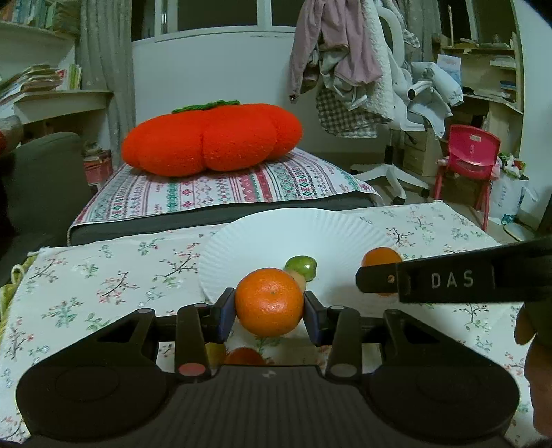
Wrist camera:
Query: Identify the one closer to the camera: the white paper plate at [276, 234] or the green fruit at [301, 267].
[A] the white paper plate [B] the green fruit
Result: B
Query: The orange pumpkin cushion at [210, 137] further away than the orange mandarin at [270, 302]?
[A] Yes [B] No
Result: A
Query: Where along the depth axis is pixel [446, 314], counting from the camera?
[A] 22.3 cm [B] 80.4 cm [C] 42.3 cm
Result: A
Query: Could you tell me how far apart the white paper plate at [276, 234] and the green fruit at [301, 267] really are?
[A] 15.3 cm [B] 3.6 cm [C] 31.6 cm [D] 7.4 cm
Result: D
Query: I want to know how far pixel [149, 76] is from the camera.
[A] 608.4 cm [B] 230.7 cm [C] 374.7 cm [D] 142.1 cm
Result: D
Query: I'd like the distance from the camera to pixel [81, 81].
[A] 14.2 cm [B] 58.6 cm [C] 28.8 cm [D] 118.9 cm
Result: D
